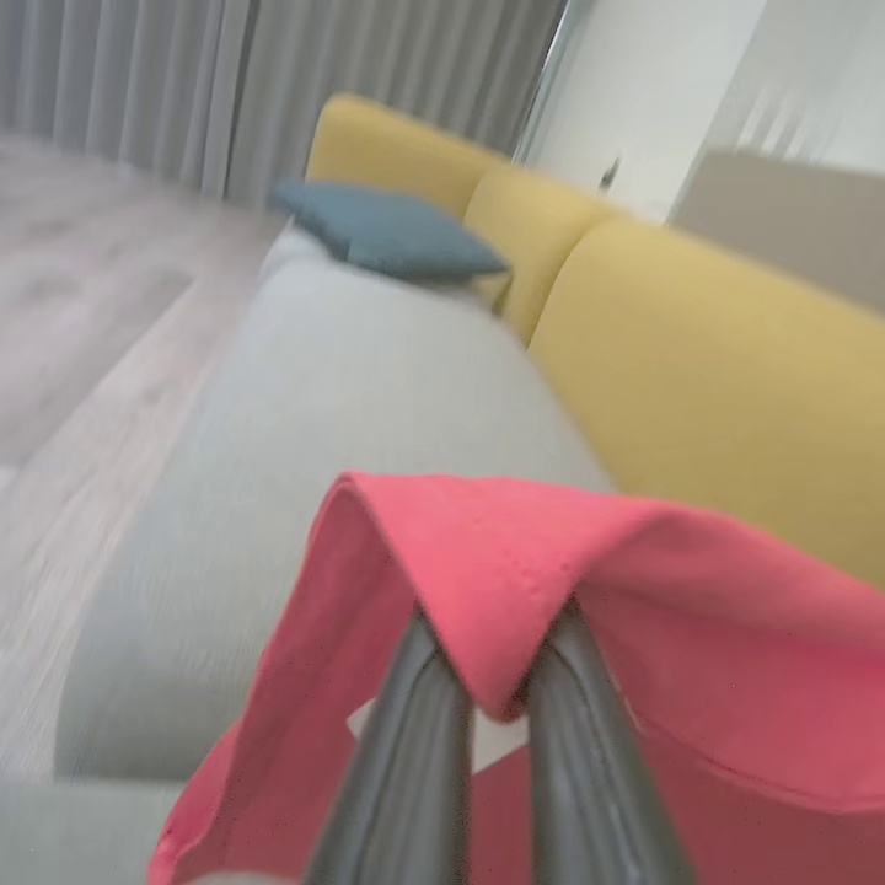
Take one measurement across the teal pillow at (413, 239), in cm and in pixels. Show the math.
Actual size ~ 61.7 cm
Endpoints: (272, 198), (505, 266)
Size in pixels = sqrt((505 - 272)**2 + (266 - 198)**2) = 243 px
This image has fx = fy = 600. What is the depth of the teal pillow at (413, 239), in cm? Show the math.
Depth = focal length * actual size / size in pixels = 600 * 61.7 / 243 = 152.3 cm
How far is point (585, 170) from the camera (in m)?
2.24
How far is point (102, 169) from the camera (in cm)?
275.4
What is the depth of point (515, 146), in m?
3.28
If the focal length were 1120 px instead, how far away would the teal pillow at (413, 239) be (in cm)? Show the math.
Depth = focal length * actual size / size in pixels = 1120 * 61.7 / 243 = 284.4 cm
